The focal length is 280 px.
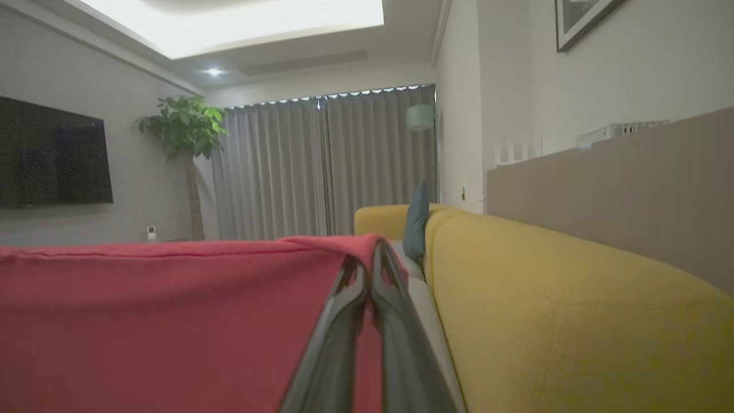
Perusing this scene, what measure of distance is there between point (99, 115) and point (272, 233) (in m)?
2.10

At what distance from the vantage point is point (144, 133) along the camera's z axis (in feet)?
9.23

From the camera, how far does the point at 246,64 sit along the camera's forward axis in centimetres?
327.6

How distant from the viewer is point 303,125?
3.66 meters

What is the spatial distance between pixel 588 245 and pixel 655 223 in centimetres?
12.7

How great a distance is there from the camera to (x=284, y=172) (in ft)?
12.35

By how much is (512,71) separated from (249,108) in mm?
3322

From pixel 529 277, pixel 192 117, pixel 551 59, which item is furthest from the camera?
pixel 192 117

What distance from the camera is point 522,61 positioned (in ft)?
4.95

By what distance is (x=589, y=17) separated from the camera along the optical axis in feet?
3.16

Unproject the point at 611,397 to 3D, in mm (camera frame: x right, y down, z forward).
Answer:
(295, 203, 327)

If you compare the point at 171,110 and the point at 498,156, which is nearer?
the point at 498,156

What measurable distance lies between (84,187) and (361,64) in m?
3.03

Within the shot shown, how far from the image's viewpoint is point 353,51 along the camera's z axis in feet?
10.24

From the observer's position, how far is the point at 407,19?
2597 mm

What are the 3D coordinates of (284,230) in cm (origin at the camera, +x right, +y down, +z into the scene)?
(-111.6, 1.7, 381.0)

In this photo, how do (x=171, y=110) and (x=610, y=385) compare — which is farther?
(x=171, y=110)
